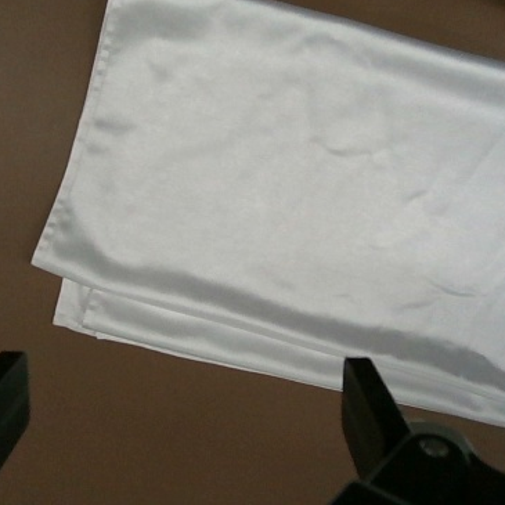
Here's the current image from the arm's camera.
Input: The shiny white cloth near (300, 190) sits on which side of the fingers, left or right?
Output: right
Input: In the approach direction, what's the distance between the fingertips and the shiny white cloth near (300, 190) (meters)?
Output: approx. 0.373 m
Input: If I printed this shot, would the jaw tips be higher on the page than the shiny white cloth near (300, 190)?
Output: no
